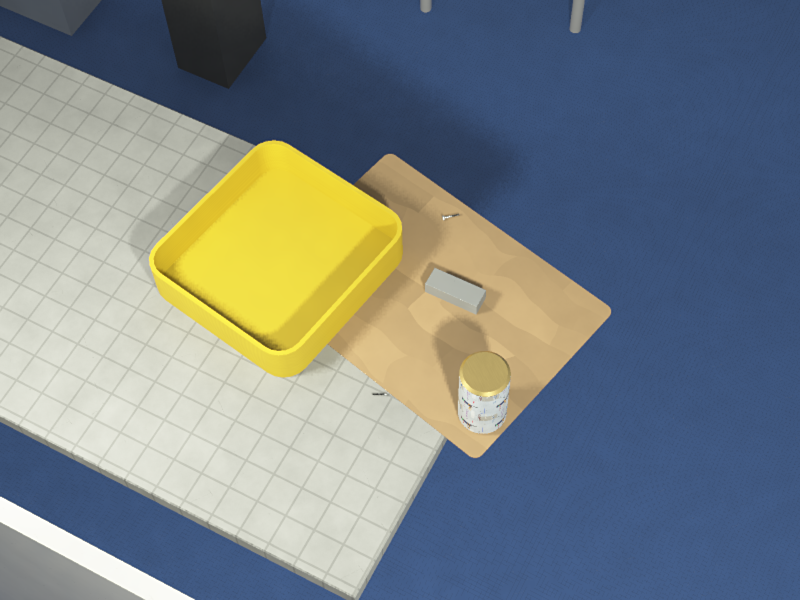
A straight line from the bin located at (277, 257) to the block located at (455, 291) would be 1 ft long.
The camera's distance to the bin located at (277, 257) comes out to 7 ft.
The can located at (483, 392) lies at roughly 6 ft from the camera.
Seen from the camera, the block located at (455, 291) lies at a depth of 6 ft.
